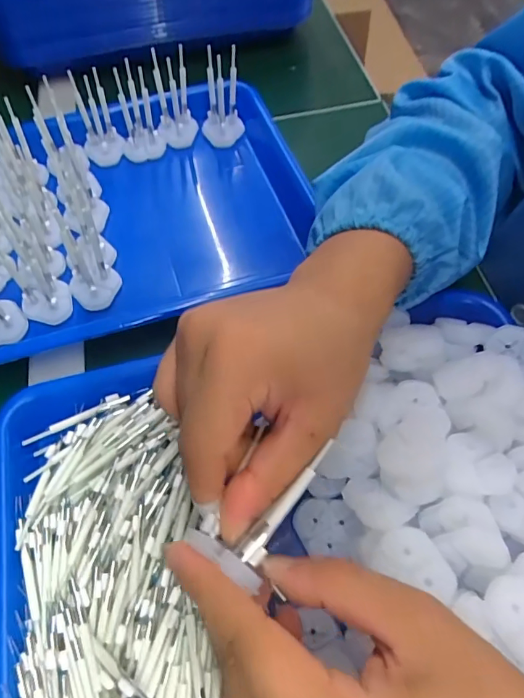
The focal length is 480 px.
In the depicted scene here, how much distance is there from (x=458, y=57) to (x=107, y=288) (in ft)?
0.953

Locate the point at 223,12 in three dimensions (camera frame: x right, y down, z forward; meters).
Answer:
(-0.040, -0.336, 0.486)

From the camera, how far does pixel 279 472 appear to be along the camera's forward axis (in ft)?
0.684

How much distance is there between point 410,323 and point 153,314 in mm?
168

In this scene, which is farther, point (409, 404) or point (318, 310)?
point (409, 404)

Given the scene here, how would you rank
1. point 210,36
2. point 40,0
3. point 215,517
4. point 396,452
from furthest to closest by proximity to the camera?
point 210,36, point 40,0, point 396,452, point 215,517

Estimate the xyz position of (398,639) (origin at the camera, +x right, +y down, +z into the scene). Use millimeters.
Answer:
(47, 101, 171)

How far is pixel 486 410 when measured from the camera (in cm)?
26.6

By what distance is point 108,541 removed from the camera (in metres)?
0.248

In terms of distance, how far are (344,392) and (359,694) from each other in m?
0.114

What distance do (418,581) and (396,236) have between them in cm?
17.4

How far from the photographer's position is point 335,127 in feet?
1.823

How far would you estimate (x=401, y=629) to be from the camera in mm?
173

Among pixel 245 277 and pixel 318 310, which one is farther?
pixel 245 277

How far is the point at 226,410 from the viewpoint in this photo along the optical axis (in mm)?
193

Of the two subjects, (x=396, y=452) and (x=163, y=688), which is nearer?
(x=163, y=688)

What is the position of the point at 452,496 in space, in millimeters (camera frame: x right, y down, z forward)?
(94, 75, 252)

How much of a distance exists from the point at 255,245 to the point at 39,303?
17.2 centimetres

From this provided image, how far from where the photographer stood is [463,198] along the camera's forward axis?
0.292 meters

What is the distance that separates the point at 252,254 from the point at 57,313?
15.7 centimetres

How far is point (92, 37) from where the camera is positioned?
1.542ft

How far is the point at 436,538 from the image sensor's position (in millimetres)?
251

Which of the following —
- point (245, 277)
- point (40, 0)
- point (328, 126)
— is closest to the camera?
point (245, 277)
